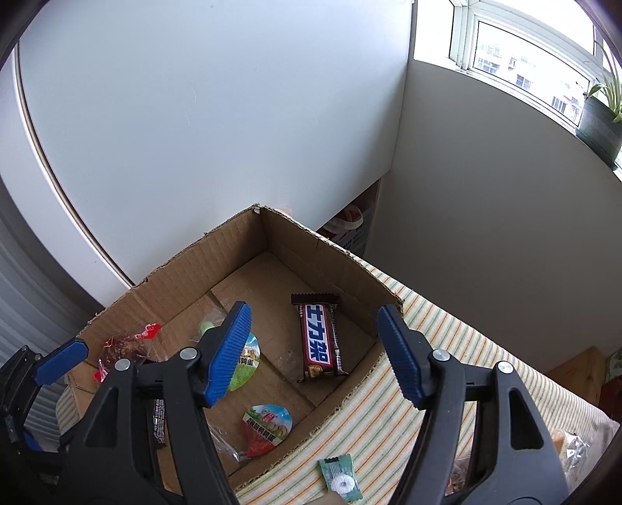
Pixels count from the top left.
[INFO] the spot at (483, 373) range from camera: 6.4 centimeters
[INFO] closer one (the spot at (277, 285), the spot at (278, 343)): the spot at (278, 343)
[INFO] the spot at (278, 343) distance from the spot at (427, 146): 53.9 centimeters
